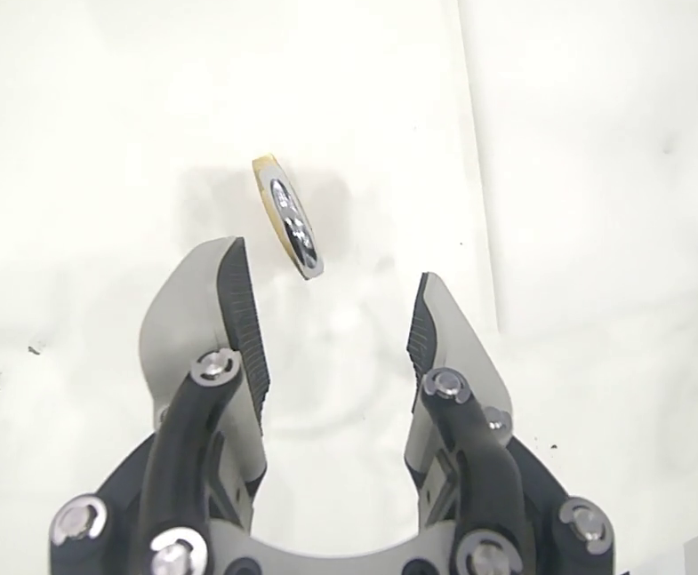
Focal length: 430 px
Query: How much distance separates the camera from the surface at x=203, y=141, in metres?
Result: 0.164m
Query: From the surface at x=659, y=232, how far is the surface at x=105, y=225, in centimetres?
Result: 25.4cm
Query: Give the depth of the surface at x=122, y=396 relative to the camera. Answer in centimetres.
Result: 18.3cm
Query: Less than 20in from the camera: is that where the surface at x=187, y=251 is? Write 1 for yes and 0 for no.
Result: 1
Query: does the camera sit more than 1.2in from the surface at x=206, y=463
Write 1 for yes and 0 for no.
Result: 1
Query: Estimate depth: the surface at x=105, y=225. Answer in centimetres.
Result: 16.5cm
